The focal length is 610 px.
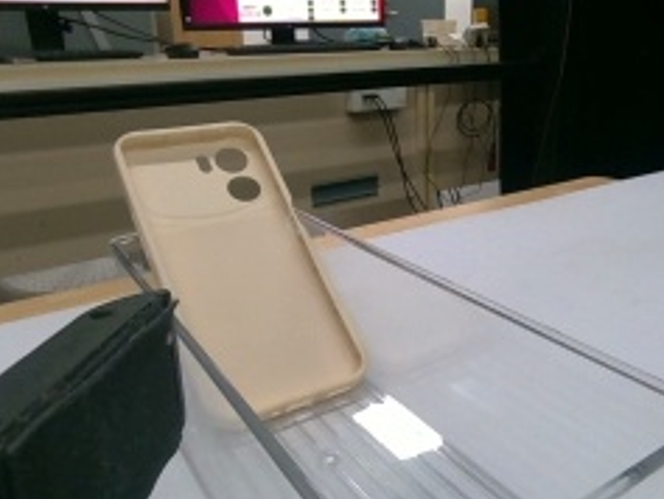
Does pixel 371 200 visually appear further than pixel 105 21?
No

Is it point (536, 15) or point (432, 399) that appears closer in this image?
point (432, 399)

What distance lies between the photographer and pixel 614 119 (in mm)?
1531

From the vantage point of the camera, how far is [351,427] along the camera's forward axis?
0.268 meters

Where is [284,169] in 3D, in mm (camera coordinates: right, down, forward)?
(-119, -207, 1630)

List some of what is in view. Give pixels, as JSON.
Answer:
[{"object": "clear bin", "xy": [393, 430]}]

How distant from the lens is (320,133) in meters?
1.639

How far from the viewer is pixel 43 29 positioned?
172.4 centimetres

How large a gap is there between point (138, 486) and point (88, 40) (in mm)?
2149

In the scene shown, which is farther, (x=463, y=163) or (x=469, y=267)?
(x=463, y=163)

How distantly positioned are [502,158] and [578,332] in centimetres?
134.9

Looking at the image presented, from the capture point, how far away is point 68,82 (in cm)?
127.4

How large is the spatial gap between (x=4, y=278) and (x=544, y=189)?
3.880 feet

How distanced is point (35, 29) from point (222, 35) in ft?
1.645

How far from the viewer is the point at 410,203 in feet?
6.062

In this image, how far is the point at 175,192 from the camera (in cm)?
33.4

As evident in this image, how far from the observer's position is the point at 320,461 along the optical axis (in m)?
0.248

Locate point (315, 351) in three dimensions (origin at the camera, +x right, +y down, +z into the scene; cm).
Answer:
(-0.7, 5.0, 29.7)
